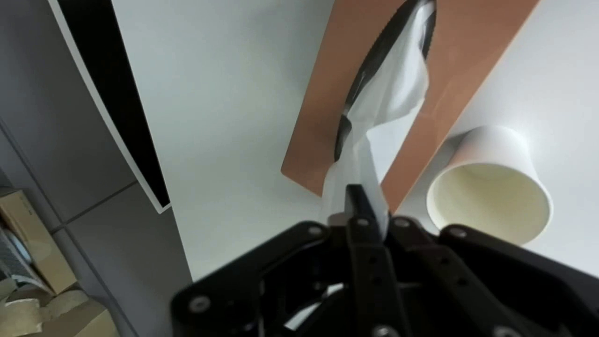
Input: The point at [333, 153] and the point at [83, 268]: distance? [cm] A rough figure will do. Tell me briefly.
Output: The distance of the point at [333, 153] from the point at [83, 268] is about 112 centimetres.
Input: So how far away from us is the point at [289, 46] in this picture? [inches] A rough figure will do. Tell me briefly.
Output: In camera coordinates, the point at [289, 46] has a depth of 16 inches.
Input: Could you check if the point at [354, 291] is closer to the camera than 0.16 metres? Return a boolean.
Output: True
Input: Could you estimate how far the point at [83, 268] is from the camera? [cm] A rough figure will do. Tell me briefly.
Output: Measured from the camera, the point at [83, 268] is 110 centimetres away.
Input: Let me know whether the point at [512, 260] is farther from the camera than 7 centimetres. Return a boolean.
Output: True
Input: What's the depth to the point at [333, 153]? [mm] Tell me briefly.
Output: The point at [333, 153] appears at a camera distance of 305 millimetres.
